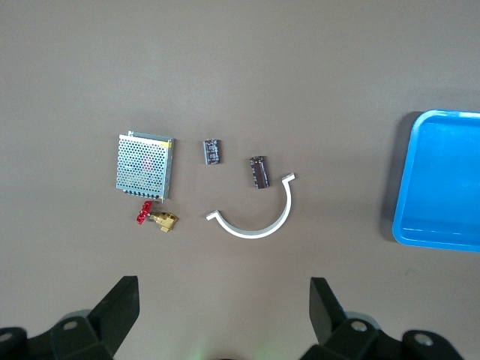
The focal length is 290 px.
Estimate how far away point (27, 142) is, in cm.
61.6
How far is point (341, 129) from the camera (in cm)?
56.8
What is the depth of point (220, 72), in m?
0.561
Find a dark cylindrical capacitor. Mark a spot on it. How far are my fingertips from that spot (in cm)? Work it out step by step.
Where the fingertips would meet: pixel (224, 293), depth: about 16.4 cm
Dark cylindrical capacitor: pixel (259, 172), depth: about 57.2 cm
Forward = object depth - fingertip depth = 57.2 - 16.4 = 40.8 cm
Right of the fingertips: about 4.5 cm
Down from the fingertips: about -8.3 cm
Distance = sqrt(forward^2 + right^2 + down^2) = sqrt(40.8^2 + 4.5^2 + (-8.3)^2) = 41.9 cm
